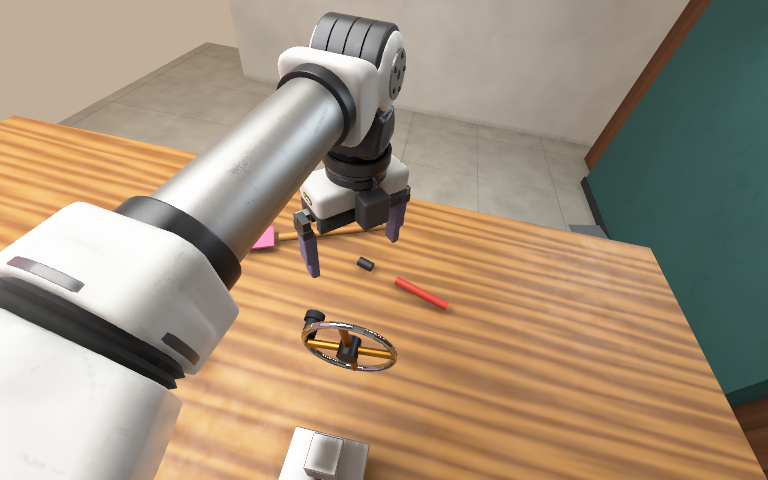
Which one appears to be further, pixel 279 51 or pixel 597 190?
pixel 279 51

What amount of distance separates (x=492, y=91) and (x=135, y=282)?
3173 mm

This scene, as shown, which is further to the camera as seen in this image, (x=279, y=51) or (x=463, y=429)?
(x=279, y=51)

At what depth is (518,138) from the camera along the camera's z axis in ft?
9.63

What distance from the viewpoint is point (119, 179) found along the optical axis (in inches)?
32.04

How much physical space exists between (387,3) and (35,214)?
263.2cm

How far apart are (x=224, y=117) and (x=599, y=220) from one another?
2957 mm

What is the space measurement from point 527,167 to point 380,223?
263.7cm

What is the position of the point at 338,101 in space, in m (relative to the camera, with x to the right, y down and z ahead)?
(-0.028, -0.086, 0.200)

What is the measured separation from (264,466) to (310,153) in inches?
19.04

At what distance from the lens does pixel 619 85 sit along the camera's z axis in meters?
2.59

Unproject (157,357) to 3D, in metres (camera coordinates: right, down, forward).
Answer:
(-0.072, 0.038, 0.102)

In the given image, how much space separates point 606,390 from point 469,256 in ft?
1.18

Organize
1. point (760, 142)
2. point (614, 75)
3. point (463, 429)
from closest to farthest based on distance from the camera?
point (463, 429) < point (760, 142) < point (614, 75)

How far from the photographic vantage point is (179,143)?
7.659 ft

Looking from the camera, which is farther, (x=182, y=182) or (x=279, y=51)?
(x=279, y=51)

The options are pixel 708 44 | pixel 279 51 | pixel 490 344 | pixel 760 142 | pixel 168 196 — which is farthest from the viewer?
pixel 279 51

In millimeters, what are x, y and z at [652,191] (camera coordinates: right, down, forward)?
(1504, -272, 1795)

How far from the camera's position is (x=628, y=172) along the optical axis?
2.03 m

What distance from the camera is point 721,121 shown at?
146.9 cm

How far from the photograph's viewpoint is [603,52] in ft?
8.04

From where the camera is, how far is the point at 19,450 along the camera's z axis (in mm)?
74

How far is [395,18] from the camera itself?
254.4 cm
